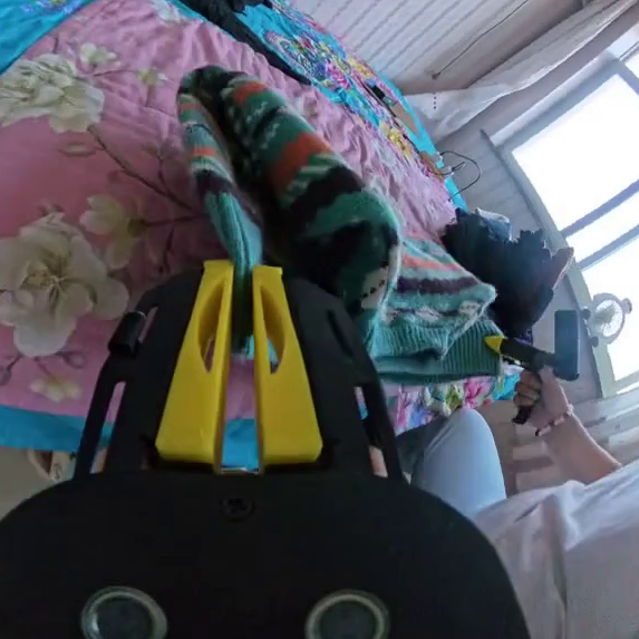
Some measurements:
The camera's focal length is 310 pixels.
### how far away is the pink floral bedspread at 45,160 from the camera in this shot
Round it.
around 20cm

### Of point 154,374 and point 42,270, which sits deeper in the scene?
point 42,270

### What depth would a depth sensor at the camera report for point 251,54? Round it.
around 61cm

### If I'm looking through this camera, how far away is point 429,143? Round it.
around 171cm

